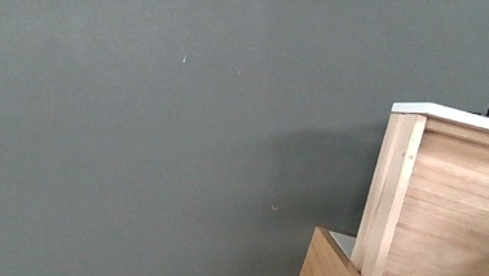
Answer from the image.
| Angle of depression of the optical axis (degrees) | 82 |
